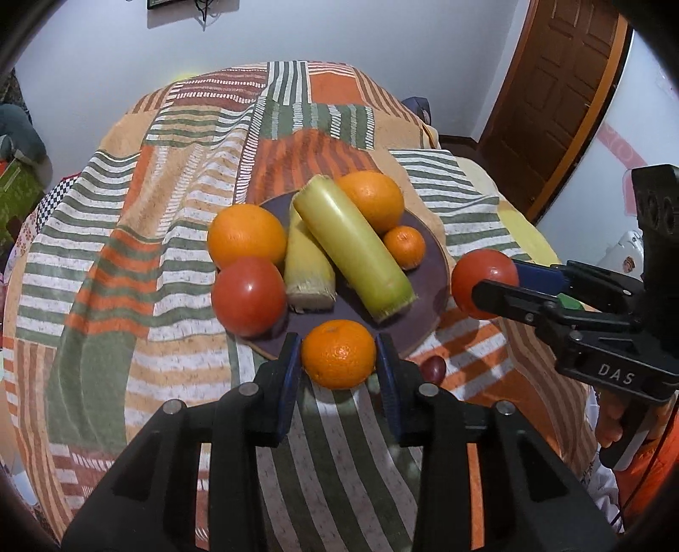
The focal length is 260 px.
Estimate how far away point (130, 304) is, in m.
0.169
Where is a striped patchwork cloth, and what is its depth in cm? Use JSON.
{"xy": [237, 131], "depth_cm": 30.4}
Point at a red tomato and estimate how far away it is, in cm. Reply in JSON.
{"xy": [248, 292], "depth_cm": 14.3}
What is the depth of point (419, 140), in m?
0.470
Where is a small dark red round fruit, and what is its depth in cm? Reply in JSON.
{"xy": [432, 368], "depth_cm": 16.2}
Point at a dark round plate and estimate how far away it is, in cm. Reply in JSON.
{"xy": [408, 328], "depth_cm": 18.2}
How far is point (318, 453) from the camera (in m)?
0.132
